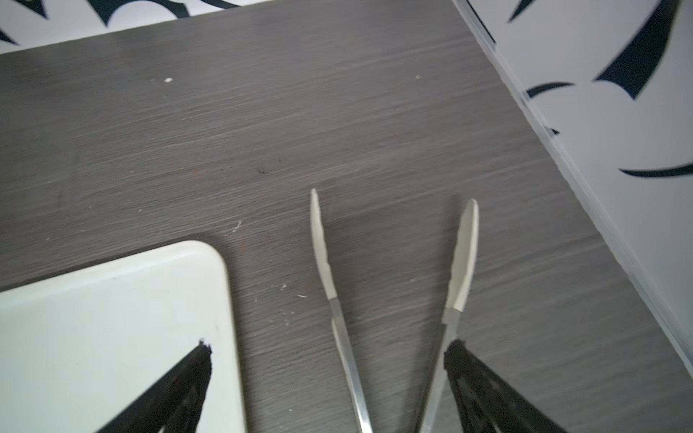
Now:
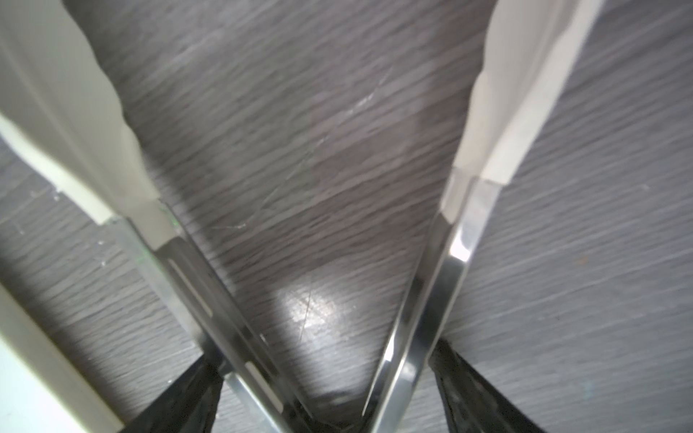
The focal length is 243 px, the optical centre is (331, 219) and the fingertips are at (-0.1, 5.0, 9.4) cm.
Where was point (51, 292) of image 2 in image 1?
[251, 334]
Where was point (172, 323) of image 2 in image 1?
[309, 365]
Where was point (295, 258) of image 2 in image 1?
[379, 338]
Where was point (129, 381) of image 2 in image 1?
[264, 406]
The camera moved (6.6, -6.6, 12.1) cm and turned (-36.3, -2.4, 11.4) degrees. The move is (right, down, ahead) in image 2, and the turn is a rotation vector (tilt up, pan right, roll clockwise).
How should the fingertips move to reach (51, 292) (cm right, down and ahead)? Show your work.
Match in image 1: (251, 334)
Lens distortion: small
Without the rotation = (251, 334) rotated by (36.3, 2.4, -11.4) degrees = (276, 184)
Shift in x = 276 − 51 = 225 px
Pixels from centre = 276 − 331 = -55 px
Depth = (focal length × move right − pixels from centre × move ahead) ÷ shift = (243 × 6.6 − (-55) × 12.1) ÷ 225 = (1603.8 − (-665.5)) ÷ 225 = 2269.3 ÷ 225 = 10.1 cm
Right of the camera ≈ -11.7 cm
Down from the camera ≈ 2.8 cm
From the fingertips = (right, down, depth) − fingertips = (-11.7, 2.8, 10.1) − (-0.1, 5.0, 9.4) = (-11.6, -2.2, 0.7) cm
Would the fingertips close on that exact spot? no
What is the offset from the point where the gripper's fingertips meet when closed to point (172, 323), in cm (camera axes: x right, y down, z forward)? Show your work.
Match in image 1: (309, 365)
Lens distortion: small
Without the rotation = (309, 365) rotated by (36.3, 2.4, -11.4) degrees = (333, 197)
Shift in x = 333 − 172 = 161 px
Pixels from centre = 333 − 331 = 2 px
Depth = (focal length × move right − pixels from centre × move ahead) ÷ shift = (243 × 6.6 − 2 × 12.1) ÷ 161 = (1603.8 − 24.2) ÷ 161 = 1579.6 ÷ 161 = 9.8 cm
Right of the camera ≈ -6.4 cm
Down from the camera ≈ 3.9 cm
From the fingertips = (right, down, depth) − fingertips = (-6.4, 3.9, 9.8) − (-0.1, 5.0, 9.4) = (-6.3, -1.1, 0.4) cm
Would the fingertips close on that exact spot? no
